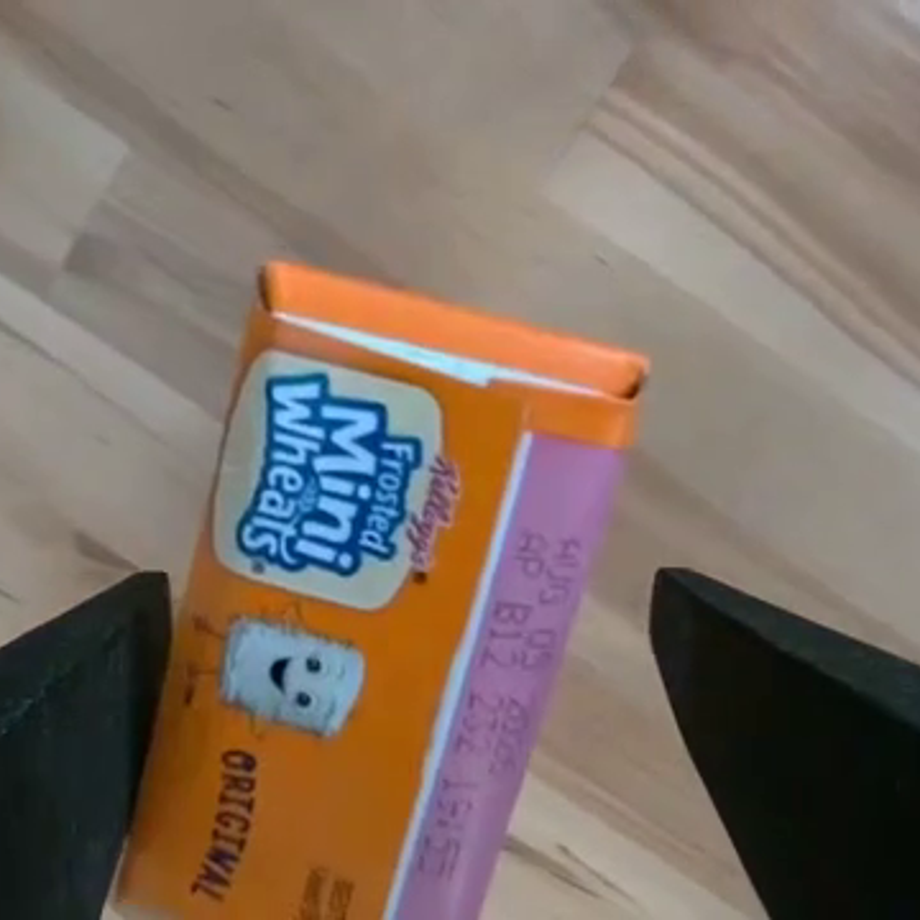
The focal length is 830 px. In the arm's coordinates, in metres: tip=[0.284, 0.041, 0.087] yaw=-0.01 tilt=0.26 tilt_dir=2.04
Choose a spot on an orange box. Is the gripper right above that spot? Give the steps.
Orange box: at (433, 420)
Spot straight below the gripper: (425, 602)
Error right in the picture ≈ 0.001 m
Error up in the picture ≈ 0.027 m
Picture right, in the arm's axes = (cos(yaw), sin(yaw)) = (cos(-0.01), sin(-0.01)) = (1.000, -0.010)
Picture up, in the arm's axes = (-sin(yaw), cos(yaw)) = (0.010, 1.000)
Move = error right × picture right + error up × picture up = 0.001 × (1.000, -0.010) + 0.027 × (0.010, 1.000) = (0.001, 0.027) m
Target = tip + move = (0.284, 0.041) + (0.001, 0.027) = (0.285, 0.068) m
Length of the move = √(0.001² + 0.027²) = 0.027 m
Lined up (within 0.02 m)? 0.027 ≥ 0.02, so no
